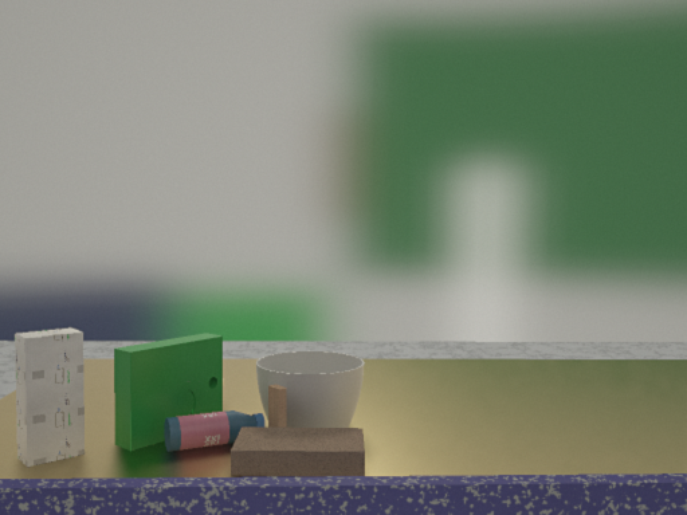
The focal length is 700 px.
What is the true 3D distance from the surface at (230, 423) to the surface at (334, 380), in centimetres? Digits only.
16.7
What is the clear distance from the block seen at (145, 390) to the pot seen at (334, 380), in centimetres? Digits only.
5.7
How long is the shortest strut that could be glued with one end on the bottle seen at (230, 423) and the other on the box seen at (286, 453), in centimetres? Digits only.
1.6
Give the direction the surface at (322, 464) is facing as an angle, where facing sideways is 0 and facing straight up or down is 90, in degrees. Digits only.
0
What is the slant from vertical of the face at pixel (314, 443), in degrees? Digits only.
90
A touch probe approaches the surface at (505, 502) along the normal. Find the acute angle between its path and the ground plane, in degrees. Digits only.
0
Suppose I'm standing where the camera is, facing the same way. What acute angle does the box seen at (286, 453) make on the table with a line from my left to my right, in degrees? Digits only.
0
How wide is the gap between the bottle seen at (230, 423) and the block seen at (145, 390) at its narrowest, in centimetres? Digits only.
1.7
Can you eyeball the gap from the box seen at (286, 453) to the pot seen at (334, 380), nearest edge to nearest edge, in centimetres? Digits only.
3.9
